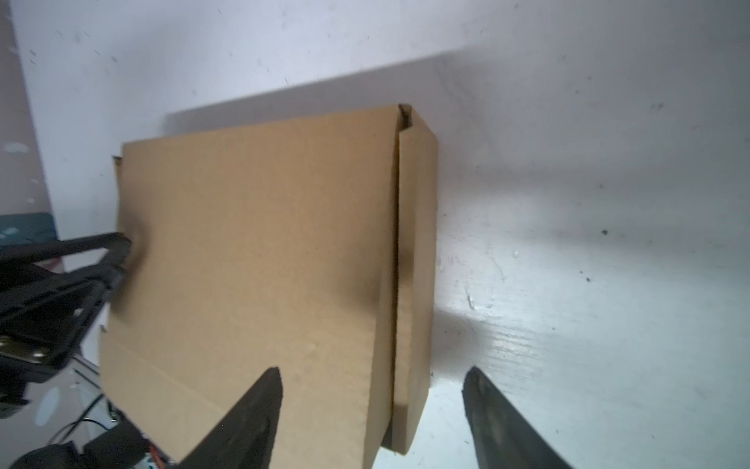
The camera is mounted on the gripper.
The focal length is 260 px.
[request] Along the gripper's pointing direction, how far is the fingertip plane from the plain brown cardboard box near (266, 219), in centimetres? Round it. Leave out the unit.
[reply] 7
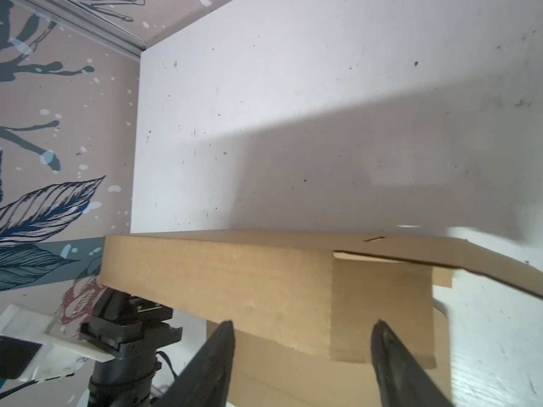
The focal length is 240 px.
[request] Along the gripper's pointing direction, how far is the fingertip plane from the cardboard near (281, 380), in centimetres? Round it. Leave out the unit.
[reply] 13
